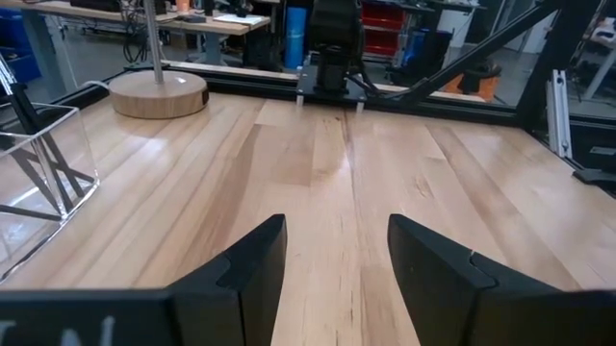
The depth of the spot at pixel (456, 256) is 7 centimeters.
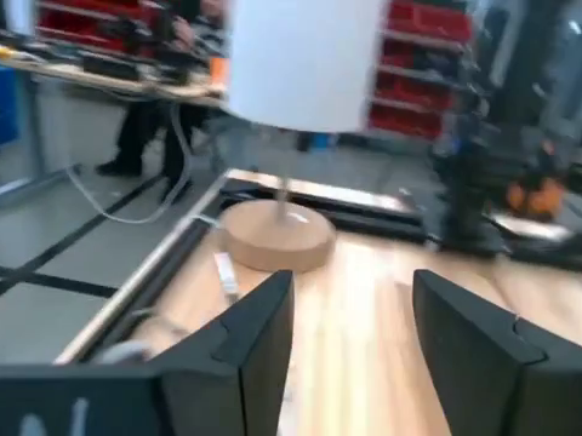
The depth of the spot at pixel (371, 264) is 50 centimeters.
